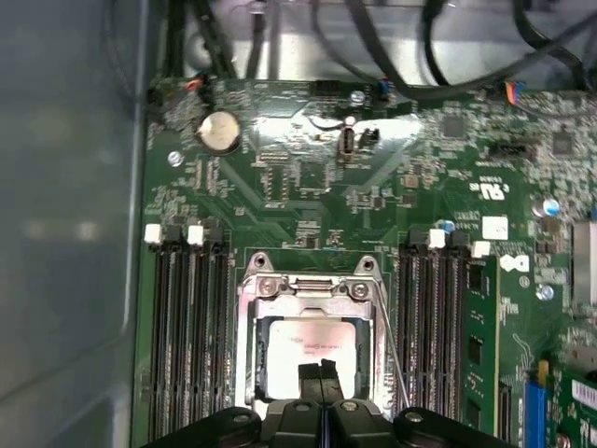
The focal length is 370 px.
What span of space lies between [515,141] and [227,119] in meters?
0.152

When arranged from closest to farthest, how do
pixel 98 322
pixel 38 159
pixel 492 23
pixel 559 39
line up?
pixel 38 159, pixel 98 322, pixel 559 39, pixel 492 23

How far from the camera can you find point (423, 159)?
19.4 centimetres

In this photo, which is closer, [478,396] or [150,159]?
[478,396]

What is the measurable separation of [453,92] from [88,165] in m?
0.173

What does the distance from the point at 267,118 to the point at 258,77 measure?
0.109 feet

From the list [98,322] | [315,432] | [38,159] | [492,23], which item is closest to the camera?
[315,432]

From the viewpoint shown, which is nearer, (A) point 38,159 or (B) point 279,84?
(A) point 38,159

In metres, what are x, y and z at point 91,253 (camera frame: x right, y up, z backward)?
(-0.085, -0.011, -0.152)

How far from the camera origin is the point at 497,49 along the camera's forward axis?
0.209 metres

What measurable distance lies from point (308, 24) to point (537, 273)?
0.185 meters

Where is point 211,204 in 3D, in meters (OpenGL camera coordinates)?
(-0.044, 0.012, -0.193)

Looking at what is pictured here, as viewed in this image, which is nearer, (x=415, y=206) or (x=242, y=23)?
(x=415, y=206)

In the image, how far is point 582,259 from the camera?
0.185 metres

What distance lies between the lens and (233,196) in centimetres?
19.3

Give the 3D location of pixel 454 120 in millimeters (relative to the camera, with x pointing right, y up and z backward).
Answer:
(84, 57, -195)

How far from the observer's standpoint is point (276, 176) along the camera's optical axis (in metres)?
0.193

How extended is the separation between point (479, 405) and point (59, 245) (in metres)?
0.188

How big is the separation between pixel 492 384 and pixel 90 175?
7.50 inches

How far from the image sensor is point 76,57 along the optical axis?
0.136m

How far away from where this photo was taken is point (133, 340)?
0.619 feet

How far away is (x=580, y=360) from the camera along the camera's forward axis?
0.162m

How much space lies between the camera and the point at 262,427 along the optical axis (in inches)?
4.03
